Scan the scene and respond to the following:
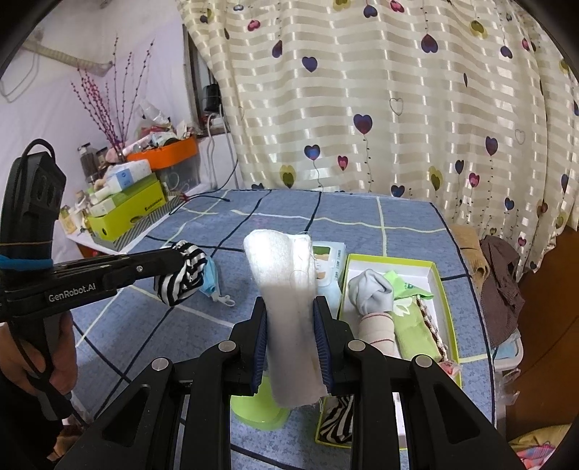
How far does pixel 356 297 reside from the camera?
0.275 metres

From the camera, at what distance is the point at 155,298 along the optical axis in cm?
35.2

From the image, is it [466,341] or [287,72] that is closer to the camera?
[466,341]

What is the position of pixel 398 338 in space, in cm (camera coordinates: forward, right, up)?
(23.2, 13.4, -11.4)

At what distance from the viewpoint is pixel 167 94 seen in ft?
2.221

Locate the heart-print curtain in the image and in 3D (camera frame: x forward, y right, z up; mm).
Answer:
[398,108], at (472, 301, 379)

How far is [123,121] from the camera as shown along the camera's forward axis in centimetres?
69.0

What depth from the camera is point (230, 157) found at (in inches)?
31.58

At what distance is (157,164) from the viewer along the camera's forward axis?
65.1 centimetres

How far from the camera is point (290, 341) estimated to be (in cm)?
11.3

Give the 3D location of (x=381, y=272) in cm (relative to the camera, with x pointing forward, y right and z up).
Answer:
(35.4, 15.7, -4.6)

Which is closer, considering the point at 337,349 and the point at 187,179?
the point at 337,349

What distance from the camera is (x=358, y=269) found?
363 millimetres

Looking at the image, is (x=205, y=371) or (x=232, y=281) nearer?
(x=205, y=371)

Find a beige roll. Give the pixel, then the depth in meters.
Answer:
(376, 329), 0.224 meters

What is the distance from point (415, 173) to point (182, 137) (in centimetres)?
83.2

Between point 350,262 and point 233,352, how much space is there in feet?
1.020

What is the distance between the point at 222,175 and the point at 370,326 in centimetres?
82.0

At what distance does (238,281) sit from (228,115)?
0.516 meters

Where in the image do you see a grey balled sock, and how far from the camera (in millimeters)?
[370,293], 256 millimeters
